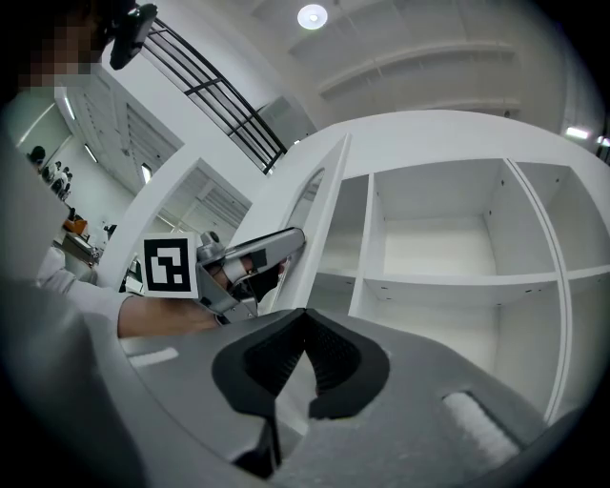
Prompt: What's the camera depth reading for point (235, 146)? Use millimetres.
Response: 1393

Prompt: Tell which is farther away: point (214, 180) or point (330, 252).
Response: point (214, 180)

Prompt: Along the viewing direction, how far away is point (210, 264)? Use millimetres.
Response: 126

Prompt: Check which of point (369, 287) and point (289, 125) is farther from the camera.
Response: point (289, 125)

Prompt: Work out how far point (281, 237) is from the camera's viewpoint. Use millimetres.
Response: 168

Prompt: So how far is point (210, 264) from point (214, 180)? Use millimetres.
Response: 1743

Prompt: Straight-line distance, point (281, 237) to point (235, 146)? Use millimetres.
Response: 1811

